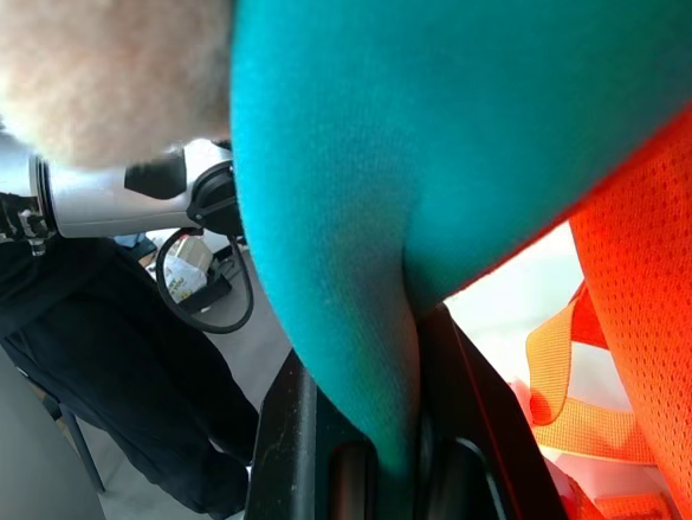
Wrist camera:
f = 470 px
Q: Give me the depth of the teal strap located at x=329, y=277. In m, please.
A: Roughly 0.057 metres.
Q: I need to know which of the surface at x=627, y=470 and the surface at x=280, y=390 is farther from the camera.
A: The surface at x=627, y=470.
Q: How far into the scene is the surface at x=457, y=269, counting from the camera? In m, please.
A: Roughly 0.065 metres.
Q: Can you tell if the surface at x=372, y=254 is more than 0.028 metres away from the camera? Write 1 for yes and 0 for no.
A: 1
Q: In this image, is the surface at x=302, y=198 over 0.1 metres away from the camera? Write 1 for yes and 0 for no.
A: 0
Q: Would you say the surface at x=142, y=453 lies more than 1.9 metres from where the camera is? Write 1 for yes and 0 for no.
A: 0
Q: How far back from the lens is the surface at x=364, y=402? In m, please.
A: Roughly 0.061 metres.
